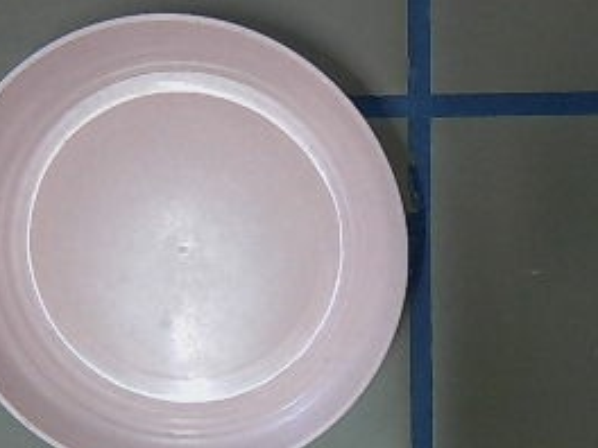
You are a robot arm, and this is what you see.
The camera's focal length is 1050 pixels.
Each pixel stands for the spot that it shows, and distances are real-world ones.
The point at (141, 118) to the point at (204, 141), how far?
3 cm
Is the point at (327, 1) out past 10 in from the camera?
yes
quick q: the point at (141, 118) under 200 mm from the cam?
no
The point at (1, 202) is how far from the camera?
48 cm
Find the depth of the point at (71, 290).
48 cm
